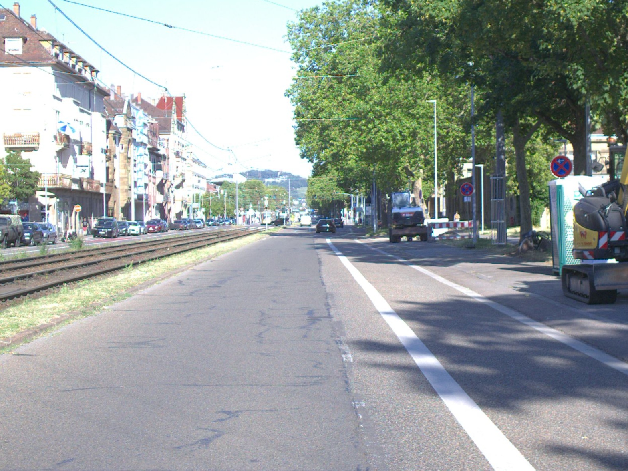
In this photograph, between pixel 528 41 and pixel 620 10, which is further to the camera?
pixel 528 41

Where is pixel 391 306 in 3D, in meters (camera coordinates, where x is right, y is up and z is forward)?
(1.31, -1.19, 23.31)

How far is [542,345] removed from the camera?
17199 millimetres

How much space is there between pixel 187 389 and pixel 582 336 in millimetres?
7691

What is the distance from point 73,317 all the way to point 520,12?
653 inches

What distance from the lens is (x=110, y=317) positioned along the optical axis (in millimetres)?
20204

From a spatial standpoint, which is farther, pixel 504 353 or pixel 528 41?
pixel 528 41

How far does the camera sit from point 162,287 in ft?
93.5

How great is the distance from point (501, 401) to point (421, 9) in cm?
3351

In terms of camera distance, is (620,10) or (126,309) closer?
(126,309)

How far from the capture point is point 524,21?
32.1 meters

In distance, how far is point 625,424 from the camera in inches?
417

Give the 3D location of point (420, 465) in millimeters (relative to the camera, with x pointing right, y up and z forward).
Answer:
(663, -1424, 8560)

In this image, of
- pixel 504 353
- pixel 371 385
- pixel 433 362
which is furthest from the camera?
pixel 504 353

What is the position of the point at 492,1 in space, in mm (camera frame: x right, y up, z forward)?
(4711, 6161, 36353)

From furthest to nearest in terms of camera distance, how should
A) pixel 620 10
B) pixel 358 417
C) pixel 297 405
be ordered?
pixel 620 10, pixel 297 405, pixel 358 417

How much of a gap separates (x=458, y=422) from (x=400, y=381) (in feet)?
8.80

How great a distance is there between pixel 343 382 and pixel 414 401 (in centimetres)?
144

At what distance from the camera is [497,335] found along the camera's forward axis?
60.2 ft

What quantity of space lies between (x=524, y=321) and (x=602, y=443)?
37.7ft

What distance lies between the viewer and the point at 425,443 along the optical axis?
9.44m

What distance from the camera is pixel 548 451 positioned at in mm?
9327

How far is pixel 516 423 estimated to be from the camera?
10.5 m
